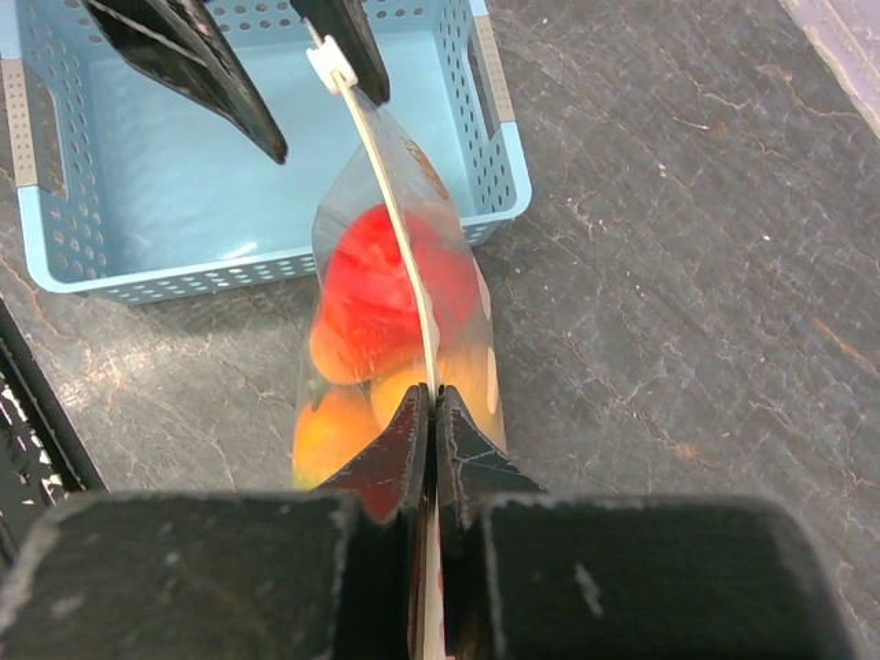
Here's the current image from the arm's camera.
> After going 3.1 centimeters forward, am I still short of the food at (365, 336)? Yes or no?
Yes.
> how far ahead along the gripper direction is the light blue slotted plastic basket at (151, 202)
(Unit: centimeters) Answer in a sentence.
The gripper's remaining advance to be level with the light blue slotted plastic basket at (151, 202) is 23.7 centimeters.
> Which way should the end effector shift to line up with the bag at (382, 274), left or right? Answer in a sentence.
Measured against the claw, the bag at (382, 274) lies left.
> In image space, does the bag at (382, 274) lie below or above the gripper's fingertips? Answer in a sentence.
In the camera image, the bag at (382, 274) is above the gripper's fingertips.
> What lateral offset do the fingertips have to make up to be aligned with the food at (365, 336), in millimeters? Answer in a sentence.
To line the gripper up with the food at (365, 336), it needs to move 27 millimeters to the left.
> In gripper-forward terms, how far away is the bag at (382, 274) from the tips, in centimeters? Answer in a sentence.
In the pointing direction, the distance still to close between the jaws and the bag at (382, 274) is 6.5 centimeters.
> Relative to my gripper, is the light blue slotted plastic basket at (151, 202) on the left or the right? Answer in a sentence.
In this image, the light blue slotted plastic basket at (151, 202) sits on the gripper's left.
